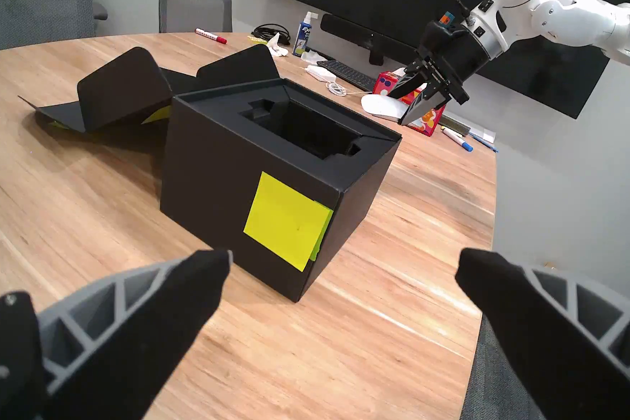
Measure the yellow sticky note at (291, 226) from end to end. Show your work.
Physical size ≈ 8.2 cm
Opposite edges: (252, 204), (320, 242)
Apparent size = √((320 − 252)² + (242 − 204)²) = 78 px
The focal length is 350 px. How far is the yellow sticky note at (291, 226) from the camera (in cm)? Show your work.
Distance = focal length × physical size / apparent size = 350 × 8.2 / 78 = 36.8 cm
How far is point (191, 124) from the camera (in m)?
0.354
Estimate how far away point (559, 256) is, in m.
1.558
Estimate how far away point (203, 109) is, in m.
0.362
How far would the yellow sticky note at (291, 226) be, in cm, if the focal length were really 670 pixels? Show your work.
Distance = focal length × physical size / apparent size = 670 × 8.2 / 78 = 70.4 cm
